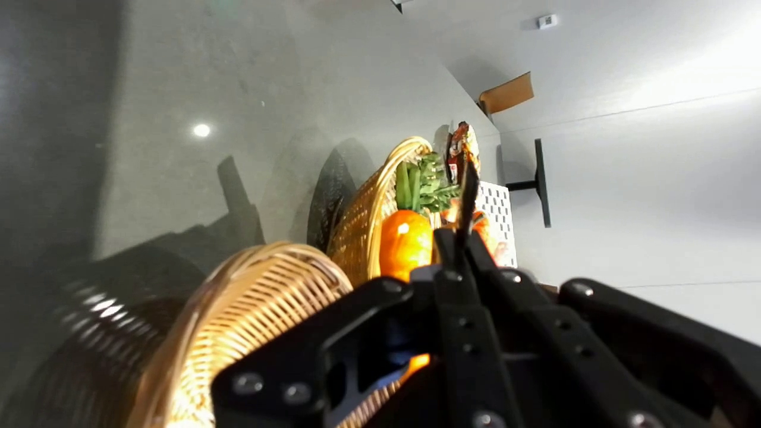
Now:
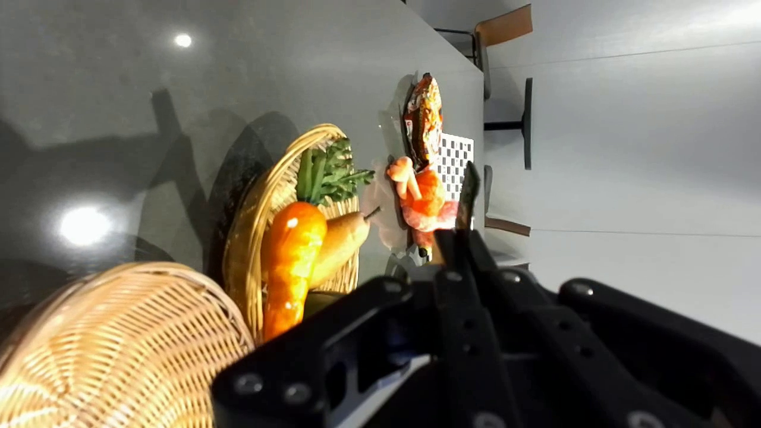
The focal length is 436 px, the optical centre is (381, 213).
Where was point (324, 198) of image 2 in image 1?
[423, 209]
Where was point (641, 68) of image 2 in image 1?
[645, 122]
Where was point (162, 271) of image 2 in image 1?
[305, 256]
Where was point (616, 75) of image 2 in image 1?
[622, 130]
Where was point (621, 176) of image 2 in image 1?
[642, 228]
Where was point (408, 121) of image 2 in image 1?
[452, 165]
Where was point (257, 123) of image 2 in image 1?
[341, 147]
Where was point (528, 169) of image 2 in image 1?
[547, 226]
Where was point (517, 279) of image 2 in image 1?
on the gripper
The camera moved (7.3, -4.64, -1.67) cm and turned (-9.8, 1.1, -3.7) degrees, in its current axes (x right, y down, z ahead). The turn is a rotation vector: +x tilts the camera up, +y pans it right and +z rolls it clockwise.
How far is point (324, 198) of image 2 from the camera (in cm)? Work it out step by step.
In image 1: (423, 209)
Lens distortion: small
With the camera's turn undone = (423, 209) rotated by (9.8, -1.1, 3.7) degrees = (418, 136)
Parallax in x = 418 - 324 = 94 px
Pixels from centre = 418 - 381 = 37 px
Depth = (focal length · move right - pixels from centre · move ahead) / parallax = (436 · 7.3 - 37 · (-1.67)) / 94 = (3182.8 - (-61.79)) / 94 = 3244.59 / 94 = 34.5 cm
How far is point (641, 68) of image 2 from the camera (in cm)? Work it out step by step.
In image 1: (645, 122)
Lens distortion: small
With the camera's turn undone = (645, 122) rotated by (9.8, -1.1, 3.7) degrees = (654, 60)
Parallax in x = 654 - 641 = 13 px
Pixels from centre = 654 - 381 = 273 px
Depth = (focal length · move right - pixels from centre · move ahead) / parallax = (436 · 7.3 - 273 · (-1.67)) / 13 = (3182.8 - (-455.91)) / 13 = 3638.71 / 13 = 279.9 cm
